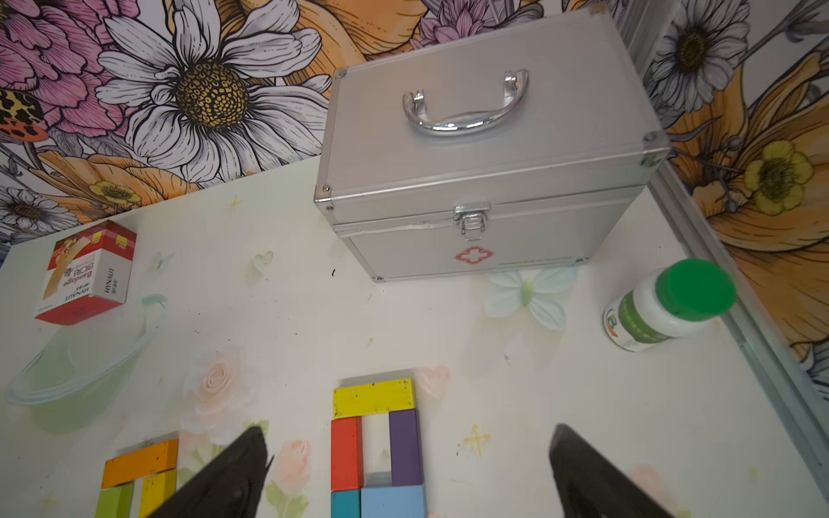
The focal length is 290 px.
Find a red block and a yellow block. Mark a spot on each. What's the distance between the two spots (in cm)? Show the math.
Red block: at (346, 453), depth ≈ 29.8 cm
Yellow block: at (372, 396), depth ≈ 31.4 cm
Offset in the image plane ≈ 5.3 cm
Depth offset = 31.4 - 29.8 = 1.6 cm
Total distance = sqrt(offset in the image plane^2 + depth offset^2) = sqrt(5.3^2 + 1.6^2) = 5.5 cm
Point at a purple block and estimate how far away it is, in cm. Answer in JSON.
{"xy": [405, 448], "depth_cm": 28.9}
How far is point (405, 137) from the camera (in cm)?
24.8
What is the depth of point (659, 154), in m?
0.198
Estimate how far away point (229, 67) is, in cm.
38.8
